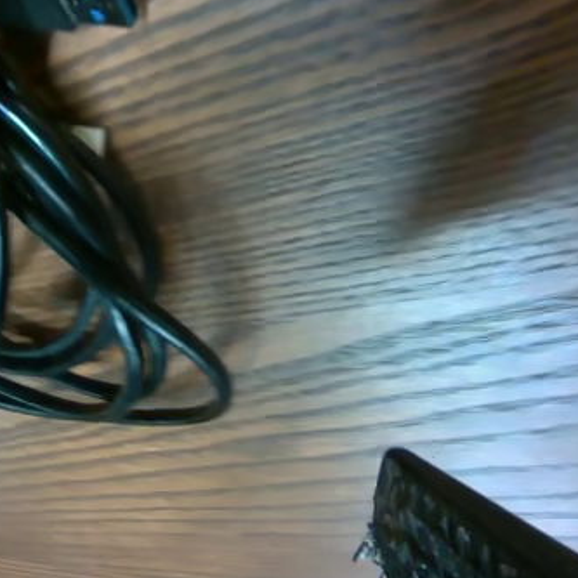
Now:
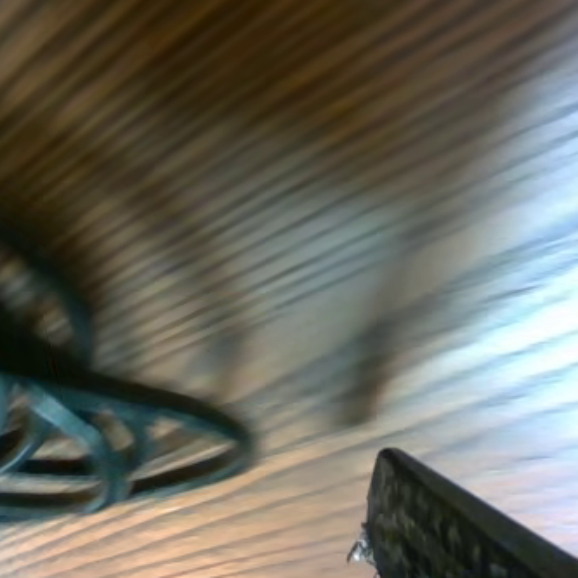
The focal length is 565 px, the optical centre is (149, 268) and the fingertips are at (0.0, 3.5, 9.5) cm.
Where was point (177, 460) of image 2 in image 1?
[172, 401]
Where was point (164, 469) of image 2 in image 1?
[158, 406]
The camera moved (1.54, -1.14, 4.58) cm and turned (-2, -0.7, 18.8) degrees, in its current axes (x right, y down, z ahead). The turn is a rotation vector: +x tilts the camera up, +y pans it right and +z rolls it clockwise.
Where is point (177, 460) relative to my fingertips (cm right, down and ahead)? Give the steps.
Match in image 1: (172, 401)
Lens distortion: small
Without the rotation = (172, 401) rotated by (2, 0.7, -18.8) degrees = (217, 365)
Disparity in y = 365 - 460 = -95 px
Pixels from centre = 365 - 268 = 97 px
Depth = (focal length * move down - pixels from centre * move ahead) / disparity = (565 * (-1.14) - 97 * 4.58) / (-95) = (-644.1 - 444.26) / (-95) = -1088.36 / (-95) = 11.5 cm
Right of the camera = (x - centre x) * depth / focal length = (177 - 149) * 11.5 / 565 = 0.6 cm
Down from the camera = (y - centre y) * depth / focal length = (460 - 268) * 11.5 / 565 = 3.9 cm
From the fingertips = (right, down, depth) - fingertips = (0.6, 3.9, 11.5) - (0.0, 3.5, 9.5) = (0.6, 0.4, 2.0) cm
Between the fingers? no
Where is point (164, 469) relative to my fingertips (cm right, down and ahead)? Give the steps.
Match in image 1: (158, 406)
Lens distortion: small
Without the rotation = (158, 406) rotated by (2, 0.7, -18.8) degrees = (205, 374)
Disparity in y = 374 - 469 = -95 px
Pixels from centre = 374 - 268 = 106 px
Depth = (focal length * move down - pixels from centre * move ahead) / disparity = (565 * (-1.14) - 106 * 4.58) / (-95) = (-644.1 - 485.48) / (-95) = -1129.58 / (-95) = 11.9 cm
Right of the camera = (x - centre x) * depth / focal length = (164 - 149) * 11.9 / 565 = 0.3 cm
Down from the camera = (y - centre y) * depth / focal length = (469 - 268) * 11.9 / 565 = 4.2 cm
From the fingertips = (right, down, depth) - fingertips = (0.3, 4.2, 11.9) - (0.0, 3.5, 9.5) = (0.3, 0.7, 2.4) cm
Between the fingers? no
